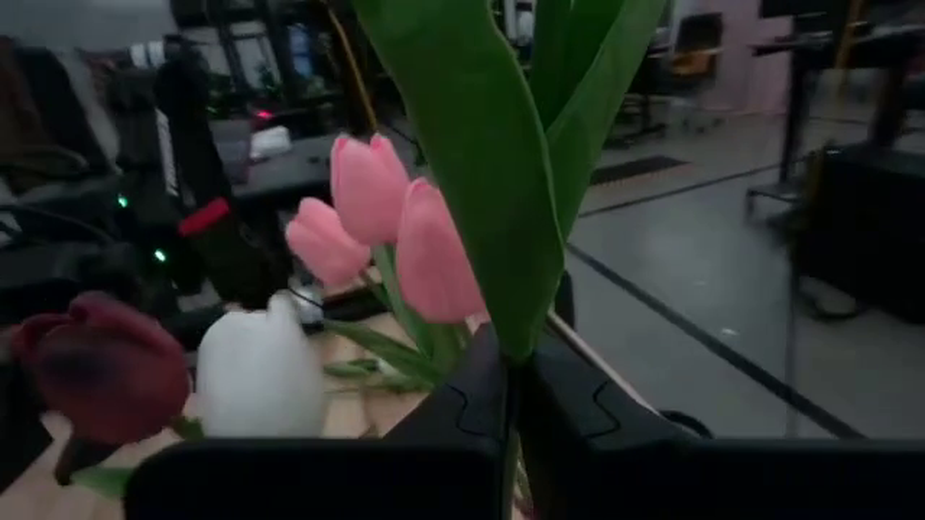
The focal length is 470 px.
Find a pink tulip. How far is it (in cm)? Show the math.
Position in the image: (438, 283)
Opposite edges: (405, 197), (451, 320)
Apparent span = sqrt((451 - 405)^2 + (320 - 197)^2) = 131 px
Physical span ≈ 4.0 cm
Depth = focal length * physical span / apparent span = 470 * 4.0 / 131 = 14.4 cm
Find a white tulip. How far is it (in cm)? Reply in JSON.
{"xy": [262, 399], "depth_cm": 12.4}
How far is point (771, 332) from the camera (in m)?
1.789
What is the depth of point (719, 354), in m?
1.733
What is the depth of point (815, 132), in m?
3.090
